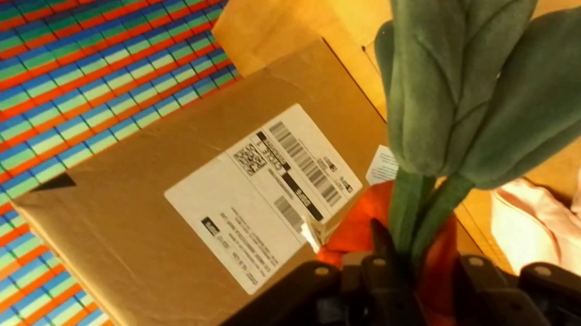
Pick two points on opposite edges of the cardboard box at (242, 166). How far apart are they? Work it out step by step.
True size ≈ 30.8 cm
Edges: (84, 287), (353, 82)
Size in the image = √((353 - 84)² + (287 - 82)²) = 338 px
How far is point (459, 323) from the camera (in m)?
0.127
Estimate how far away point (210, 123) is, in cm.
33.3
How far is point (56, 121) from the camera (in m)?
0.651
